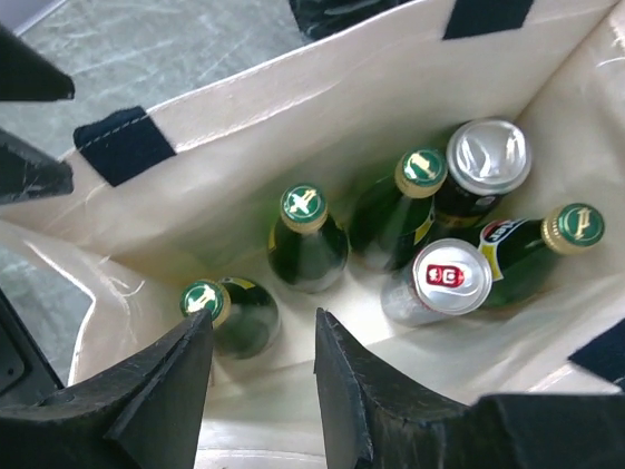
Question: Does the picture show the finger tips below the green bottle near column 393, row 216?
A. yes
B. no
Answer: A.

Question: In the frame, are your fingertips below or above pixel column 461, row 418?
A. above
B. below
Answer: A.

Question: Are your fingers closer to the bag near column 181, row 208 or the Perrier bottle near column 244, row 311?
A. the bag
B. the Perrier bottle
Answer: A.

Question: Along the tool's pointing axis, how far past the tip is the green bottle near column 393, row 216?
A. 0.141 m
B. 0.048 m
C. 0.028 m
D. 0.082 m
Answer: A.

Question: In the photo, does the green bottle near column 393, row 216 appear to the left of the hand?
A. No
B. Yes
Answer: A.

